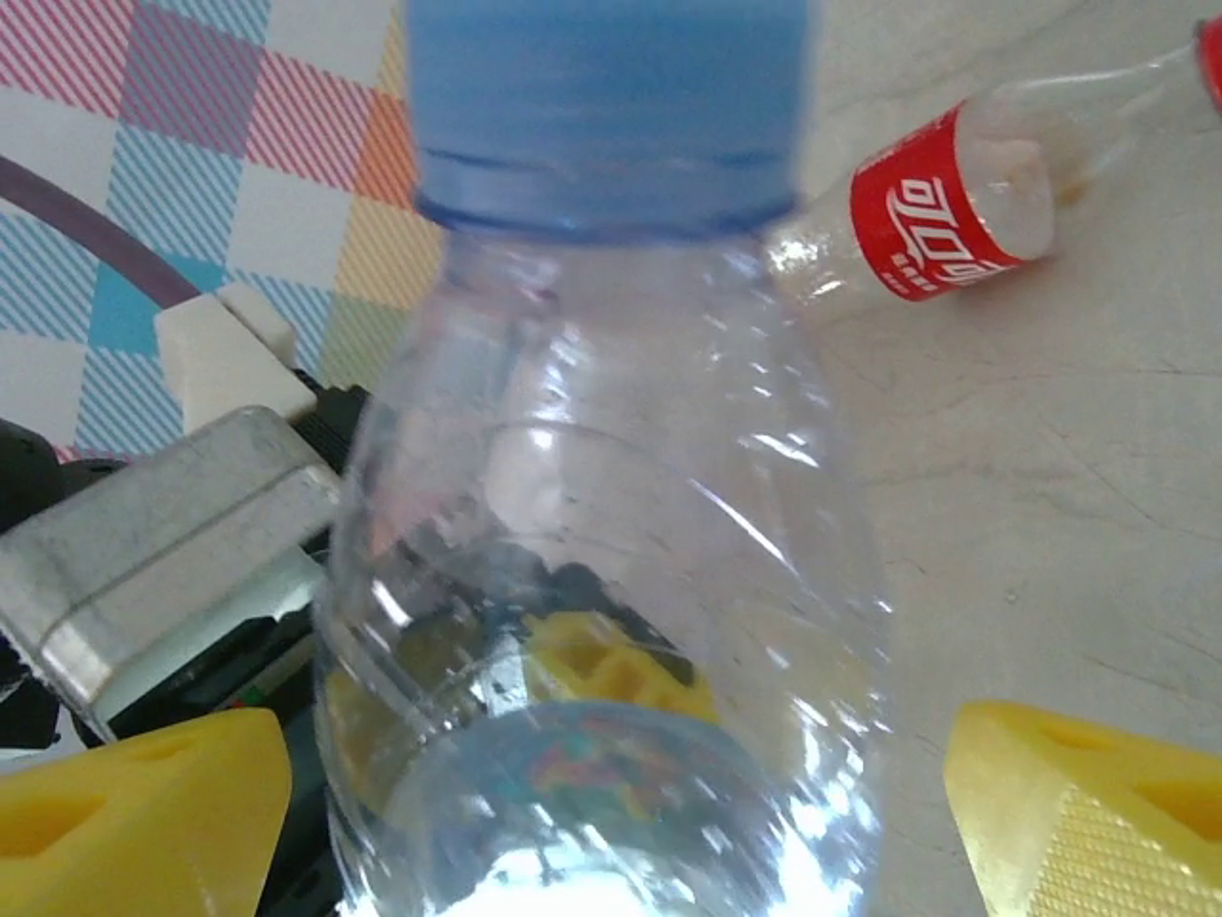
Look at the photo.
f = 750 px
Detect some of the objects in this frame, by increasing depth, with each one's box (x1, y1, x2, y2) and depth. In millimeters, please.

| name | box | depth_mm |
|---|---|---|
| clear plastic bottle | [769, 17, 1222, 302] | 250 |
| plastic bottle red label | [850, 107, 1022, 302] | 267 |
| colorful checkered cloth | [0, 0, 437, 453] | 606 |

